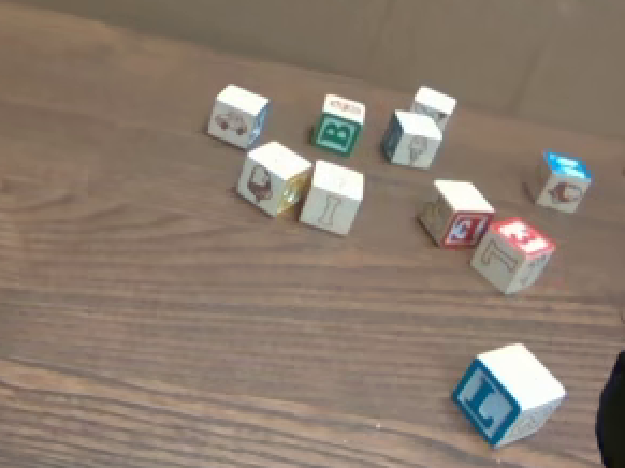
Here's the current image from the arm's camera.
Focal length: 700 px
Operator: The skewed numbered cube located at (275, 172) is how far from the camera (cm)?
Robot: 41.2 centimeters
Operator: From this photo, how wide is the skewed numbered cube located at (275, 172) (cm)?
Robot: 3.7 centimeters
